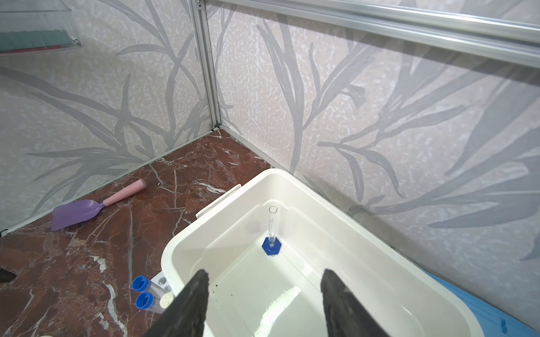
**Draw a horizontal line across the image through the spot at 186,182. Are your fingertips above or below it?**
below

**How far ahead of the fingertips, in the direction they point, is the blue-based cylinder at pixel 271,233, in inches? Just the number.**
9.8

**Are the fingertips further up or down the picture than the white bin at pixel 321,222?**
down

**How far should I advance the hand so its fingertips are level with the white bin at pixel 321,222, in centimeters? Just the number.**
19.3

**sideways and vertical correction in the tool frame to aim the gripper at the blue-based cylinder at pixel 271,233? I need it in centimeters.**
right by 2.2; down by 21.5

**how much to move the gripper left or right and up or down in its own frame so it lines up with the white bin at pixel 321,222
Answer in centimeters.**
right by 10.4; down by 13.8

